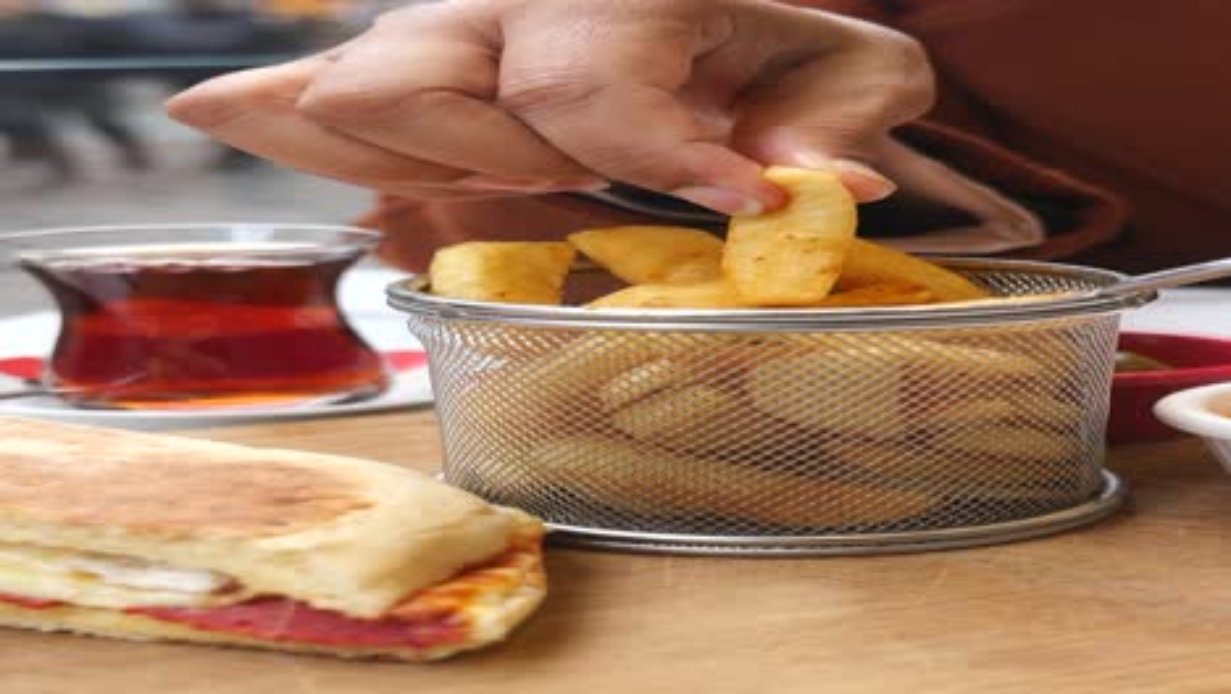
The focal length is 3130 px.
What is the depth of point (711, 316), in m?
0.519
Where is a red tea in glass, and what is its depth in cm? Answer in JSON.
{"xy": [206, 319], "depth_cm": 67.2}
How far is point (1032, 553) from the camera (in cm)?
52.9
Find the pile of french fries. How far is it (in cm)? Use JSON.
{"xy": [758, 374], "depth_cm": 52.8}
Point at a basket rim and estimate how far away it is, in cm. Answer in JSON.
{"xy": [798, 316], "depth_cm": 51.9}
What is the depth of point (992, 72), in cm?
92.1
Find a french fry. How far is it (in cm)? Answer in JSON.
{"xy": [653, 253], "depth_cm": 56.8}
